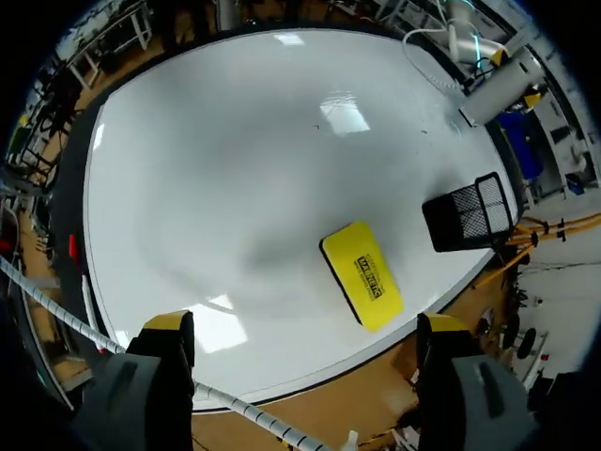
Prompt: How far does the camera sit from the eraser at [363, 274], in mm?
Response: Its depth is about 182 mm.

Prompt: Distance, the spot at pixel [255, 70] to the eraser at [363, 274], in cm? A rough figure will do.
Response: Approximately 32 cm.

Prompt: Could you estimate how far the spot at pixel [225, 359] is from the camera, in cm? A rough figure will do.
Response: The camera is 17 cm from the spot at pixel [225, 359].

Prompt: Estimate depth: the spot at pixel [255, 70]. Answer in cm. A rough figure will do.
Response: 23 cm, roughly.

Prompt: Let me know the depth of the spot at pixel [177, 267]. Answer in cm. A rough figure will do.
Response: Its depth is about 18 cm.

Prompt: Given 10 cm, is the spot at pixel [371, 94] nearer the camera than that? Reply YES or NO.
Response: NO.

